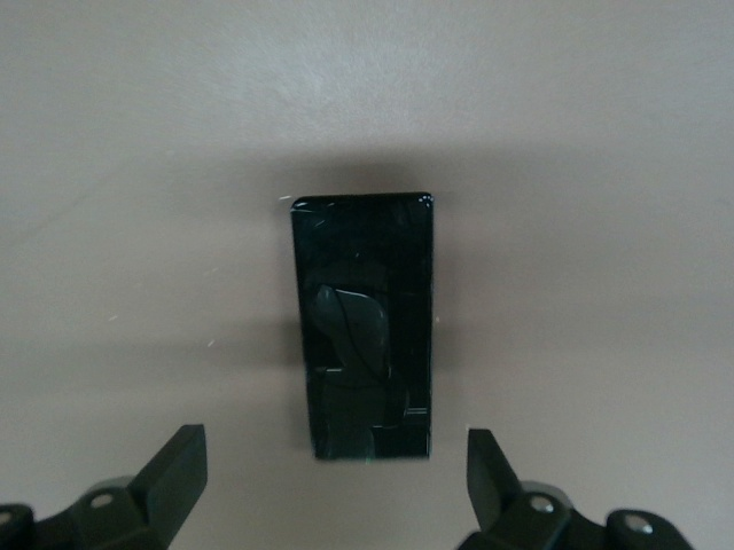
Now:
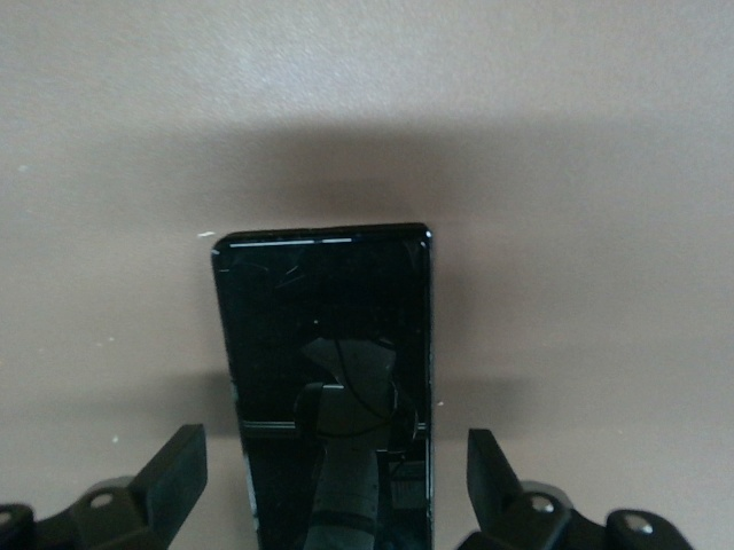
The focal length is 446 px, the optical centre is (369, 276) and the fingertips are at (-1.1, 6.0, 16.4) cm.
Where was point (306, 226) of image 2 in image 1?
[352, 193]
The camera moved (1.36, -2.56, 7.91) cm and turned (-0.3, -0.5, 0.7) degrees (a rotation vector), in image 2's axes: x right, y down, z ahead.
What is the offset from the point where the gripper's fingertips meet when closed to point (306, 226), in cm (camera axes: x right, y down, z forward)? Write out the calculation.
Same point in image 1: (352, 193)
Lens distortion: small
With the camera's turn undone = (352, 193) rotated by (0.3, 0.5, -0.7) degrees = (355, 191)
Parallax in x = 355 − 306 = 49 px
Pixels from centre = 355 − 369 = -14 px
Depth = (focal length × move right − pixels from centre × move ahead) / parallax = (446 × 1.36 − (-14) × 7.91) / 49 = (606.56 − (-110.74)) / 49 = 717.3 / 49 = 14.6 cm
Right of the camera = (x − centre x) × depth / focal length = (306 − 369) × 14.6 / 446 = -2.1 cm
Down from the camera = (y − centre y) × depth / focal length = (226 − 276) × 14.6 / 446 = -1.6 cm
From the fingertips = (right, down, depth) − fingertips = (-2.1, -1.6, 14.6) − (-1.1, 6.0, 16.4) = (-1.0, -7.6, -1.8) cm
Is that point where the fingertips would close? no
